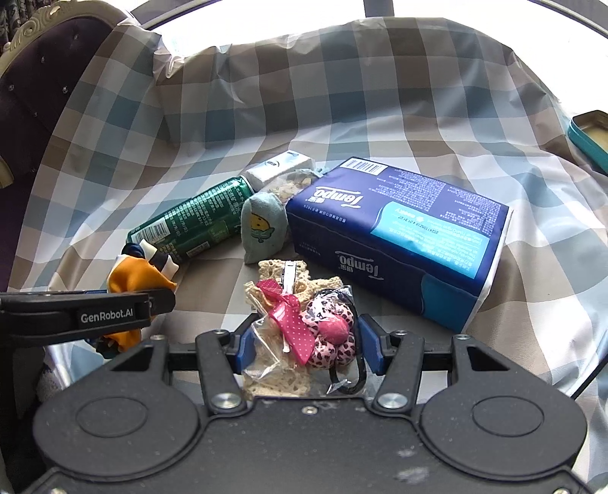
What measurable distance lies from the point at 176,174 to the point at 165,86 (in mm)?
197

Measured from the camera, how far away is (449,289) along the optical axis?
6.07 inches

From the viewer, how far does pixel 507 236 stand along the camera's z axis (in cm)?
21.9

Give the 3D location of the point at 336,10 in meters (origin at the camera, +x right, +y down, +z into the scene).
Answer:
(0.062, -0.589, 0.508)

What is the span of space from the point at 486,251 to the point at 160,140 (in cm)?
58.8

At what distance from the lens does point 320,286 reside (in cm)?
14.6

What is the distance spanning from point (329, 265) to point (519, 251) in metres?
0.17

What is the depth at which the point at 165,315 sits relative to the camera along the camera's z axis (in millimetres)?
230

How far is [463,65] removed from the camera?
382 millimetres

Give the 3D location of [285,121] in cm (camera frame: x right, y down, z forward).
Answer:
(-4.7, -23.5, 48.0)

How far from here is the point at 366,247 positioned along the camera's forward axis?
0.607 feet

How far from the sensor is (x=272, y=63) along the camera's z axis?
43.3 cm

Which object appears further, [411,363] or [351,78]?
[351,78]

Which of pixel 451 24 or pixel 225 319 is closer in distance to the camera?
pixel 225 319

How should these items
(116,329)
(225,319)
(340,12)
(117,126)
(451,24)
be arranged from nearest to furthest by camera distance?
(116,329) < (225,319) < (451,24) < (117,126) < (340,12)

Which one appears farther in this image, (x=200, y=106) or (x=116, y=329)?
(x=200, y=106)

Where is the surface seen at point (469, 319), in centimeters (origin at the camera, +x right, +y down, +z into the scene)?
(10.1, 4.5, 15.9)

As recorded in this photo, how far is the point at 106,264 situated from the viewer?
0.30 metres

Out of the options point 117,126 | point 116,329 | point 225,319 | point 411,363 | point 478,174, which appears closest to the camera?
point 411,363

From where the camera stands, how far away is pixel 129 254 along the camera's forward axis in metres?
0.18

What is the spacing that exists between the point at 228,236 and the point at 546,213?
0.35 meters

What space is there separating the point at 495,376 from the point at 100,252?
437mm

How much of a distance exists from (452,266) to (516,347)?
0.288 ft
